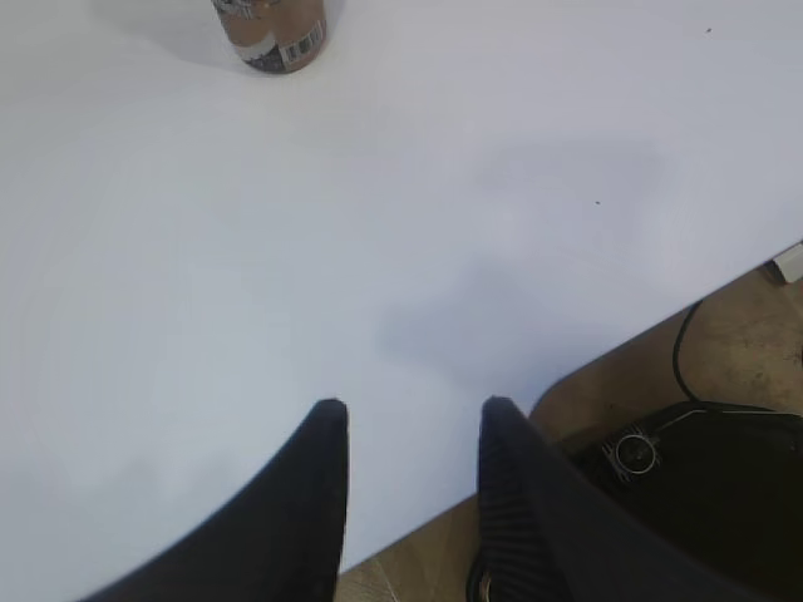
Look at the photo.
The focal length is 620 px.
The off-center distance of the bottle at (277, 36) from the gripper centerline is 0.071 m left.
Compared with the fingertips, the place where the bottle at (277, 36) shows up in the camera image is higher.
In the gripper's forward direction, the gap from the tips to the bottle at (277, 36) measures 0.259 m.
